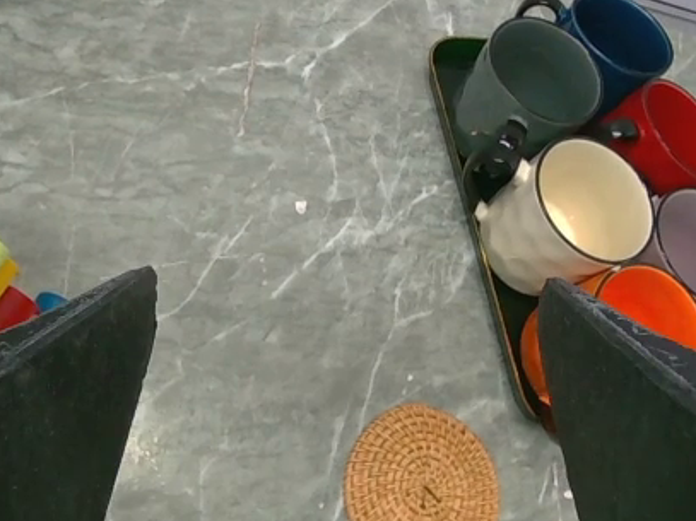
distance from the spot at (103, 328) to the spot at (481, 475) in cm? Return JSON.
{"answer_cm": 34.7}

How far back from the lens is the spot at (195, 94) in cm? Return JSON.
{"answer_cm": 46.8}

Give me the depth of the spot at (103, 328). I need it in cm. Return JSON.
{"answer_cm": 12.4}

Compute the norm of the vector from the spot at (123, 236) to the spot at (631, 380). I need it in cm. Return JSON.
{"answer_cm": 37.0}

